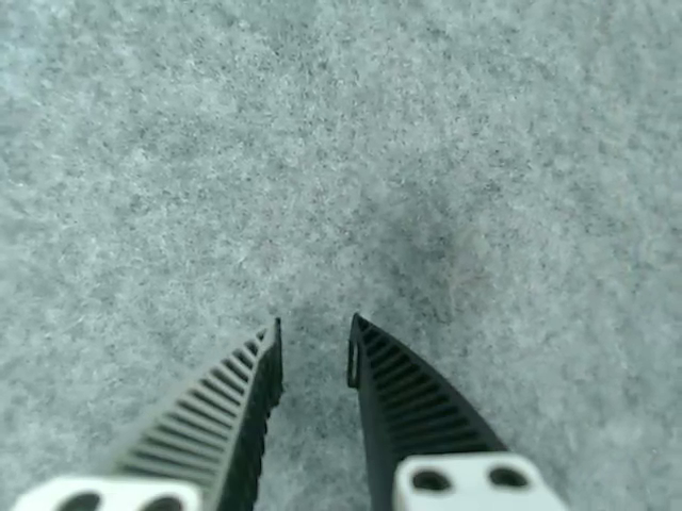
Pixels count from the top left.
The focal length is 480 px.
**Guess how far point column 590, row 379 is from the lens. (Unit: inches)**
Somewhere near 6.4 inches.

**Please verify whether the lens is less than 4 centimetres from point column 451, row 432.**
no

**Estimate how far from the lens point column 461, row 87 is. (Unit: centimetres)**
16.0 centimetres.

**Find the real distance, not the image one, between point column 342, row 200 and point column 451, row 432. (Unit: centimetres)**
My estimate is 8.0 centimetres.

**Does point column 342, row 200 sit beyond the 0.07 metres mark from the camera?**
yes

